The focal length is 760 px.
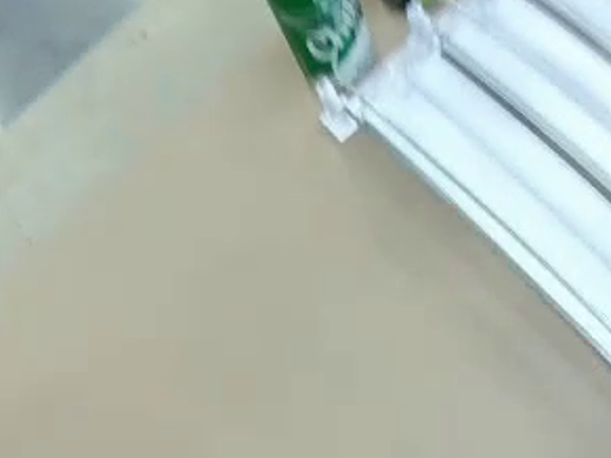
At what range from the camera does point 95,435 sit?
463 millimetres

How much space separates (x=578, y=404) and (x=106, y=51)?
162.6 cm

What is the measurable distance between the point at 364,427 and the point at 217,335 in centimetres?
10.9

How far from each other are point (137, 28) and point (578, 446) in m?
1.63

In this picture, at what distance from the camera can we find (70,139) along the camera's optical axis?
1.71m

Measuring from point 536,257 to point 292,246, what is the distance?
0.488 feet

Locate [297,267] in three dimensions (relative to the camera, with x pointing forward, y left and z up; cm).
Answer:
(46.7, 0.5, -2.4)

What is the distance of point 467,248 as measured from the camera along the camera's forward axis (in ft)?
1.45

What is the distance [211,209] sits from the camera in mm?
498

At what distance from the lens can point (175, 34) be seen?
1.75 metres

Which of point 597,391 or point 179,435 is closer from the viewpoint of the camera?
point 597,391

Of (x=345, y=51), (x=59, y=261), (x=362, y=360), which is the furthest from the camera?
(x=59, y=261)

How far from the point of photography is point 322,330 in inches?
17.67

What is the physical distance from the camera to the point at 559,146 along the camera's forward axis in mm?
445

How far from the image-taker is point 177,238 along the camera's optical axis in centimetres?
49.8

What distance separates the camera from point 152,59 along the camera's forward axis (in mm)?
1741

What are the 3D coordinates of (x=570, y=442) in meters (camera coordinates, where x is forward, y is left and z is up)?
(0.389, -0.147, -0.113)

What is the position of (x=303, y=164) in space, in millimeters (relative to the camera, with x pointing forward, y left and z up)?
(492, 1, 42)

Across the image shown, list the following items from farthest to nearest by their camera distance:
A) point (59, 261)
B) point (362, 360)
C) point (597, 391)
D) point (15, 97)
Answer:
point (15, 97) > point (59, 261) > point (362, 360) > point (597, 391)

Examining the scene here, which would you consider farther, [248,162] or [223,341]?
[248,162]

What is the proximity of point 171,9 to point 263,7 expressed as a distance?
242mm

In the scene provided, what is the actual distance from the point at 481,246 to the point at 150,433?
232mm

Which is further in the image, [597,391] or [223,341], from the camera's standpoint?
[223,341]
